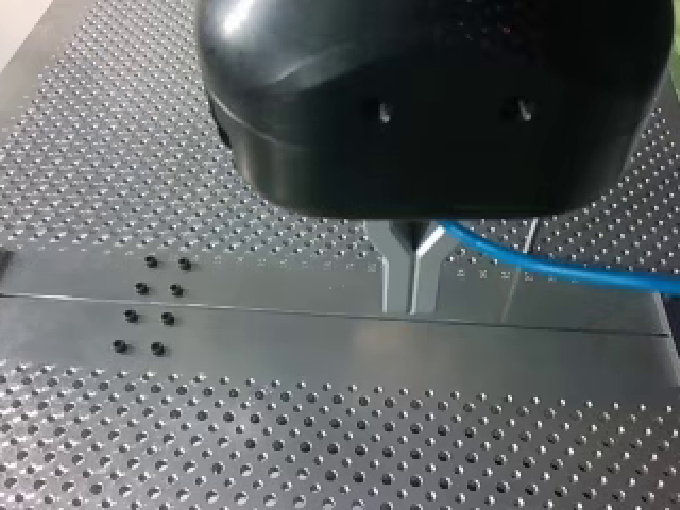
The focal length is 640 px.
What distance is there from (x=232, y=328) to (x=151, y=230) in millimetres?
142

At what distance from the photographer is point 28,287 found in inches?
22.31

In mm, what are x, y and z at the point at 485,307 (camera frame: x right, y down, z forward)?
(125, 45, 548)

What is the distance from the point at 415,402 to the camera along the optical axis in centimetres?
48.8

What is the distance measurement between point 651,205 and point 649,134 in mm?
112

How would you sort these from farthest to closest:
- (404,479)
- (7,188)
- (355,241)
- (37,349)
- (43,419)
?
(7,188), (355,241), (37,349), (43,419), (404,479)

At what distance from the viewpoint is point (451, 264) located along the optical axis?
58.1 cm

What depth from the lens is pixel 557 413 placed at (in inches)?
18.93

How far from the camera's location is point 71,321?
542 mm

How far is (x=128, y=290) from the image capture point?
1.848 ft

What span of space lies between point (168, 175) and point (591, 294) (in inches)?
16.62

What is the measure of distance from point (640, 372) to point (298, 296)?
28.5 centimetres

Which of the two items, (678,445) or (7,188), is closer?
(678,445)

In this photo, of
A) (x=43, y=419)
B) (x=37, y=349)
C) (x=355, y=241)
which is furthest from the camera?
(x=355, y=241)

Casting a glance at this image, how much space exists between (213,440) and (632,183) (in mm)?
473

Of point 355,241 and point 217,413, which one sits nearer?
point 217,413

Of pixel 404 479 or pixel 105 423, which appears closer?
pixel 404 479

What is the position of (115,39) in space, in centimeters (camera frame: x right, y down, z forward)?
(-28.0, -26.9, 82.9)

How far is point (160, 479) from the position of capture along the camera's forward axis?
45.2cm

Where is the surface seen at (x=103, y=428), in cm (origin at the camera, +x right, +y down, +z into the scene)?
(-17.4, 12.7, 47.8)

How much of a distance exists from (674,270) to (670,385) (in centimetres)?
12.4

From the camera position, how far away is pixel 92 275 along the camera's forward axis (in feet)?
1.885

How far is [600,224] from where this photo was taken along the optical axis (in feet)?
2.006
